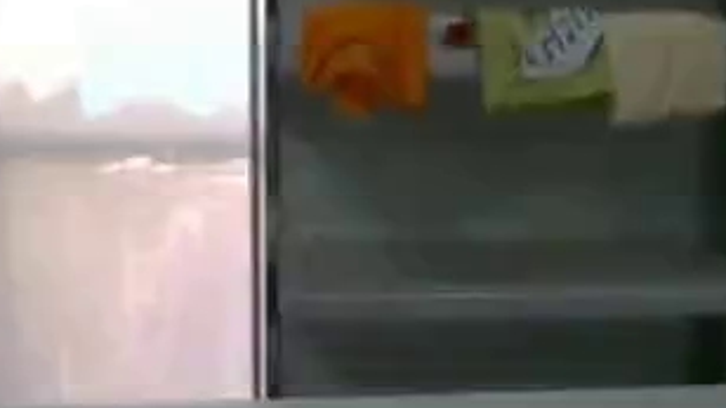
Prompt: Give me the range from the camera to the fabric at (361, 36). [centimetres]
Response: 108.1 cm or so.

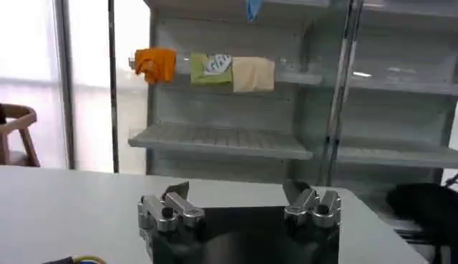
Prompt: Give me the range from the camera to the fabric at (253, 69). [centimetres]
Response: 107.1 cm or so.

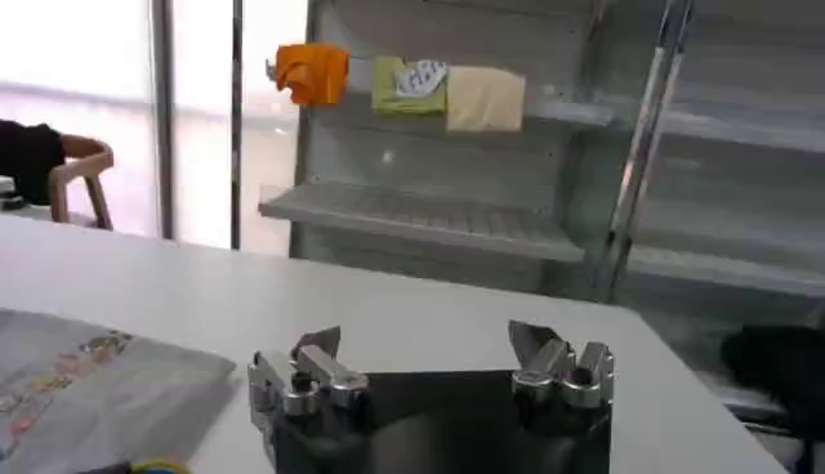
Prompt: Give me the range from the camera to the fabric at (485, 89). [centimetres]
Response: 105.4 cm or so.

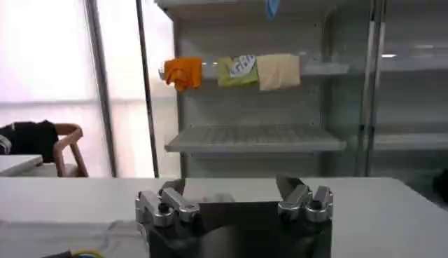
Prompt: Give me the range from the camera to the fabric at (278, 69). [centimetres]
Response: 106.1 cm or so.

